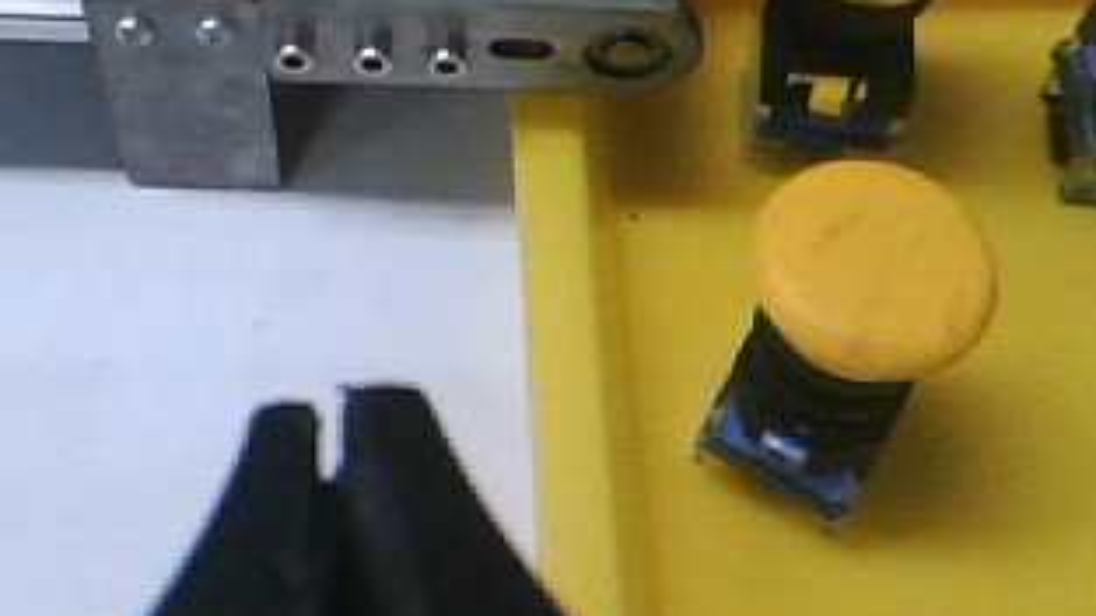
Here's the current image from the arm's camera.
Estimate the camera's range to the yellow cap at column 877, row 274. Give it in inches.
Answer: 10.7in.
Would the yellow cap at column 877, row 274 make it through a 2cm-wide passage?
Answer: No.
